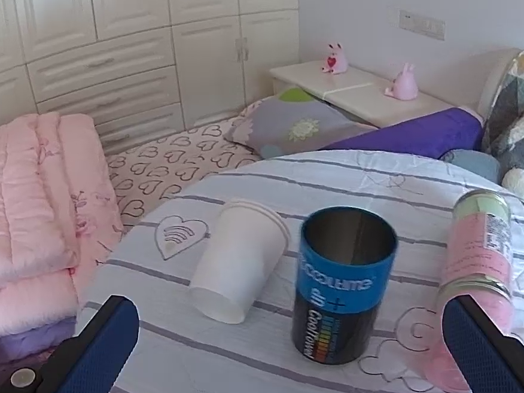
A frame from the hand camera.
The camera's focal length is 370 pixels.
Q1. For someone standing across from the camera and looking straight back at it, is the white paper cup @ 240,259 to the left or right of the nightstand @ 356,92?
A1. right

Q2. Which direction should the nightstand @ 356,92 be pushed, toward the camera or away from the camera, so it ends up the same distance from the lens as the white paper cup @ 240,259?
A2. toward the camera

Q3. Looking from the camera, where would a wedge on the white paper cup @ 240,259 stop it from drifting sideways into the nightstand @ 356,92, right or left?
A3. right

